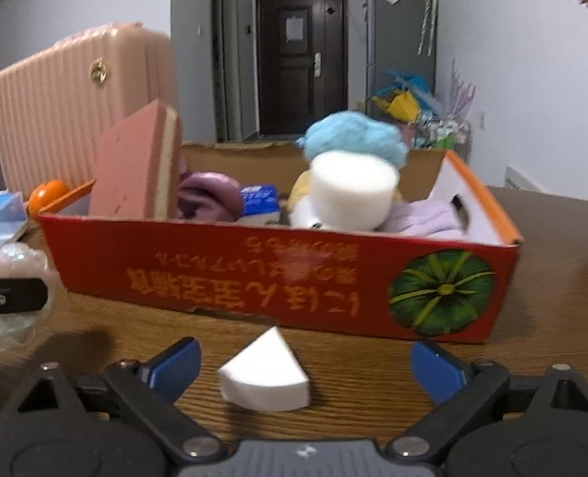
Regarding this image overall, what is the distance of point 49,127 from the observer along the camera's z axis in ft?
1.316

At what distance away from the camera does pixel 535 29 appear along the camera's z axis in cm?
88.2

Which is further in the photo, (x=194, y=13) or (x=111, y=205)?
(x=194, y=13)

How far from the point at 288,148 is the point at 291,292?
0.234m

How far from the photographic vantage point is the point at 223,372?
0.526 ft

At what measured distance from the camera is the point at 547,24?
2.609 ft

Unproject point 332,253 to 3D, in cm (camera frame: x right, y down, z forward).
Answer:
(1.9, 0.7, 18.2)

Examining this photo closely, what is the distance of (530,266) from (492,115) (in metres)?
1.455

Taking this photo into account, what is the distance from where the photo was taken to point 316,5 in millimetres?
3871

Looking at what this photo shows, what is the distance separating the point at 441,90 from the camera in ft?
7.659

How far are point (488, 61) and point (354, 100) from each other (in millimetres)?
3158

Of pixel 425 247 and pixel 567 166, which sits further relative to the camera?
pixel 567 166

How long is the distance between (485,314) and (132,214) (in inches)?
8.65

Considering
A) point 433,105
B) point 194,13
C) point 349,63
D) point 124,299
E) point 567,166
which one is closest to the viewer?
point 124,299

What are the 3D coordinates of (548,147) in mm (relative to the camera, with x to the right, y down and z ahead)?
(822, -312, 920)

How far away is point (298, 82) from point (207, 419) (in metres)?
4.734

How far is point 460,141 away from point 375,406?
1865 mm

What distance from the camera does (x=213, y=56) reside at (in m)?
3.214

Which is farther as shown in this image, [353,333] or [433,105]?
[433,105]

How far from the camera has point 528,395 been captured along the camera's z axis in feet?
0.236

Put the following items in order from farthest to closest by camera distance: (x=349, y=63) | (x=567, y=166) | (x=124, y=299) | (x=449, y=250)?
(x=349, y=63), (x=567, y=166), (x=124, y=299), (x=449, y=250)

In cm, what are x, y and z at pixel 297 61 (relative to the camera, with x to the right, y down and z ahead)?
(2.3, -231.7, 425.1)

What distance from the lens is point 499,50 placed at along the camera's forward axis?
4.061 ft
